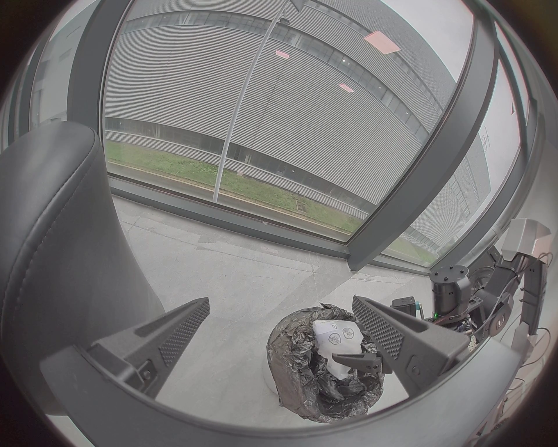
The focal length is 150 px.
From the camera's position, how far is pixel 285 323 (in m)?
0.25

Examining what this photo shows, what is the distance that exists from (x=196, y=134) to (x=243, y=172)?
22.5 cm

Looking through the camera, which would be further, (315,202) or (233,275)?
(315,202)

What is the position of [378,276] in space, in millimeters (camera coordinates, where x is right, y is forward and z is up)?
(641, 840, -335)

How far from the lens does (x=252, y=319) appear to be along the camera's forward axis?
0.42 metres

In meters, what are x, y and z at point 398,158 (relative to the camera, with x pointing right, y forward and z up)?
(0.517, 0.515, 0.287)

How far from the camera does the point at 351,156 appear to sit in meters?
0.52

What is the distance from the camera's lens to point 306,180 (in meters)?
0.59

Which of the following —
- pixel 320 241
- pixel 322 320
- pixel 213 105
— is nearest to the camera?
pixel 322 320

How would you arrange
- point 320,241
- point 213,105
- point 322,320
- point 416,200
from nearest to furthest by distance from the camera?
point 322,320, point 213,105, point 416,200, point 320,241

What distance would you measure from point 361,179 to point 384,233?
0.28m

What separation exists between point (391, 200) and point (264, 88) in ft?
2.33

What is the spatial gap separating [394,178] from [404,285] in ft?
2.83

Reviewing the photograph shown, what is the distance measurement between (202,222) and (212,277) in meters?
0.26

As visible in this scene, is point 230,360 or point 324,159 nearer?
point 230,360

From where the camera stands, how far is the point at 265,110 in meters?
0.41

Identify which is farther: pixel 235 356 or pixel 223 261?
pixel 223 261

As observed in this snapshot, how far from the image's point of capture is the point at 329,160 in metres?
0.53

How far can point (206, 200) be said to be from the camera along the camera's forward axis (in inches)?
24.58

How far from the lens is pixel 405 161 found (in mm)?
522

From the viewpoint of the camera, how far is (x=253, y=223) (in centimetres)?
66.6

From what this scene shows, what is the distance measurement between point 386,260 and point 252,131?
1.14 meters

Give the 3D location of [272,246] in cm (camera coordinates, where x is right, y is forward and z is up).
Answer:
(-3.1, 67.9, -9.8)
